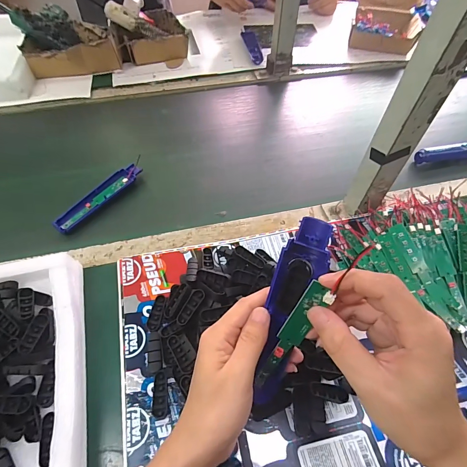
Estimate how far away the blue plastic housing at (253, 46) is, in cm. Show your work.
Endpoints: (244, 31), (259, 64)
Physical size ≈ 9.9 cm
Size in the image = √((259 − 244)² + (64 − 31)²) = 36 px
Focal length ≈ 310 px
Distance from the camera = focal length × physical size / size in the image = 310 × 9.9 / 36 = 85.2 cm
